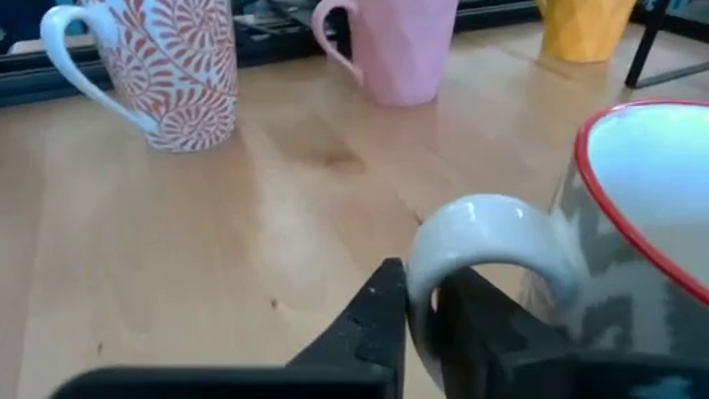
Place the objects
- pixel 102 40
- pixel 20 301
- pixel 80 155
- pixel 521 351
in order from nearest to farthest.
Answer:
pixel 521 351
pixel 20 301
pixel 102 40
pixel 80 155

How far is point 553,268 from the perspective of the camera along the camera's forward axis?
3.33 inches

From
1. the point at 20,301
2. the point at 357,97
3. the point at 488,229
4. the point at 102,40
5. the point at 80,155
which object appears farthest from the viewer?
the point at 357,97

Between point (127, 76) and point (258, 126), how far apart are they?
9.5cm

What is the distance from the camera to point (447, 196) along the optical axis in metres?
0.256

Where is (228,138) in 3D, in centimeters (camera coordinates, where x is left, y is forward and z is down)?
(9.1, 31.8, -4.4)

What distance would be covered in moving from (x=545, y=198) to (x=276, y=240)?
157 mm

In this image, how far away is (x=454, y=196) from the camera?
10.09 inches

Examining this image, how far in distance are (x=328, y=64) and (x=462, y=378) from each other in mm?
400

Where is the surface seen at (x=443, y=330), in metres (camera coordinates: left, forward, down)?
(-0.017, 0.083, 0.025)

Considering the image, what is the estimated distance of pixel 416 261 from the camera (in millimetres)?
90

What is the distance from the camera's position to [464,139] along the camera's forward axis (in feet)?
1.022

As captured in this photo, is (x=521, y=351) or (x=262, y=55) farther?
(x=262, y=55)

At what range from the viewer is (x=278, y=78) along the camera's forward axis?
40.7 cm

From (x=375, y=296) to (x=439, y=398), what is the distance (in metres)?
0.097

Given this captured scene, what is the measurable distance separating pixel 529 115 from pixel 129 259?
29.3 centimetres

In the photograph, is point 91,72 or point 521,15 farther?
point 521,15

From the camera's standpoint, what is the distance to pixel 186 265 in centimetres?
21.6

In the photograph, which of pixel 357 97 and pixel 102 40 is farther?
pixel 357 97

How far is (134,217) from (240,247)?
70 millimetres

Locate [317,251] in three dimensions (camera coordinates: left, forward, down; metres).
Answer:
(0.019, 0.222, 0.026)

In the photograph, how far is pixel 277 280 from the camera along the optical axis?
0.677 ft

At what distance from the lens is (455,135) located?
0.315 meters
